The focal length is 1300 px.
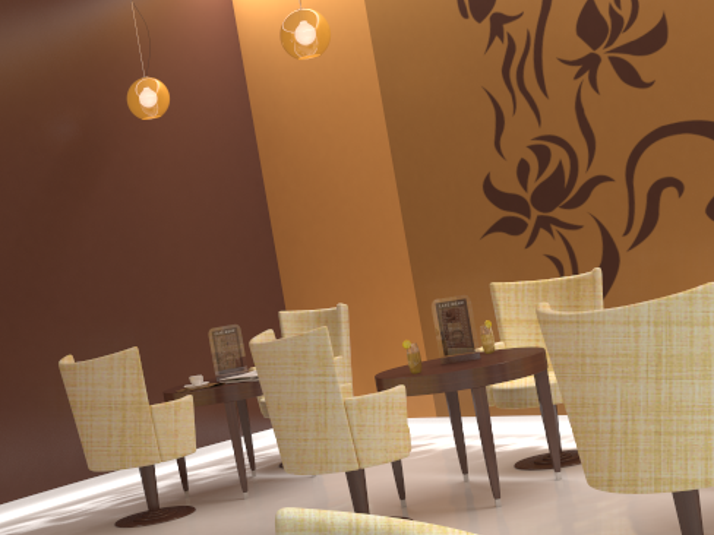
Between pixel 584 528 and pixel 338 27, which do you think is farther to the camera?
pixel 338 27

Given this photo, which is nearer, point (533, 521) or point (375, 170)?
point (533, 521)

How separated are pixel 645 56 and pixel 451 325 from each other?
2.00 meters

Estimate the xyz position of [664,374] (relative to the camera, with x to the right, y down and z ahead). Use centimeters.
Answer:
(101, 35, 431)

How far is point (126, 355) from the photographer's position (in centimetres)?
712

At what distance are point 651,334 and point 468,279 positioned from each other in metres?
4.40

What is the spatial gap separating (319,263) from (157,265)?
1237mm

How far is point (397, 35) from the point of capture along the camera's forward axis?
8887 millimetres

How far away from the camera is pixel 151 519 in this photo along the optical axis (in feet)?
24.3

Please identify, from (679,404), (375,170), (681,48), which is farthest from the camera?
(375,170)

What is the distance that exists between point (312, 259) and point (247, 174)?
2.88ft

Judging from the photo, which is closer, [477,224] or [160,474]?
[477,224]

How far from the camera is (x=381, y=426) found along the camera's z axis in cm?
590

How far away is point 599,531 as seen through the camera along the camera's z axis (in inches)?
215

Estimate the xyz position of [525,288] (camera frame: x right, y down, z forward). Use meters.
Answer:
(0.98, 0.12, 7.58)

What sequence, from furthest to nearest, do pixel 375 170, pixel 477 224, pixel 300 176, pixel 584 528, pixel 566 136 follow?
pixel 300 176 → pixel 375 170 → pixel 477 224 → pixel 566 136 → pixel 584 528

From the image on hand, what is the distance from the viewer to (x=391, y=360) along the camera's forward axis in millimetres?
9387

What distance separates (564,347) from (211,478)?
182 inches

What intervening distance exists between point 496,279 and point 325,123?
1943mm

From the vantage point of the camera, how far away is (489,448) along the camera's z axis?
20.5 feet

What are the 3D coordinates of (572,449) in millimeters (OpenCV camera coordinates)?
(1233, 1044, 7516)

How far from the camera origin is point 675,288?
7469mm

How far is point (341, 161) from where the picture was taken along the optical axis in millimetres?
9507
